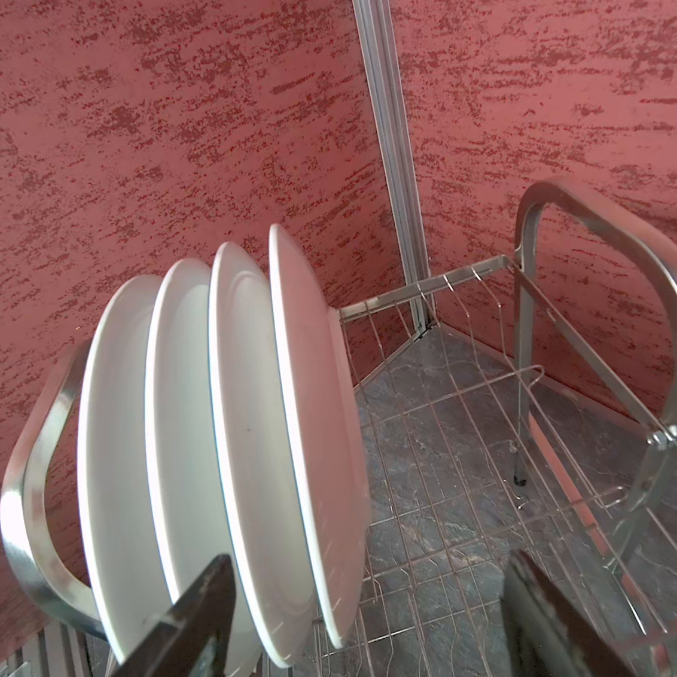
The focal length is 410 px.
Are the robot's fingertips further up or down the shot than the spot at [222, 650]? The robot's fingertips are further up in the shot.
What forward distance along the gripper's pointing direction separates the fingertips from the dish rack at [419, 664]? It's 18.5 cm.
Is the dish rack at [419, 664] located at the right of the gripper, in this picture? yep
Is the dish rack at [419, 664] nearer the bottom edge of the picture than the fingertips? Yep.
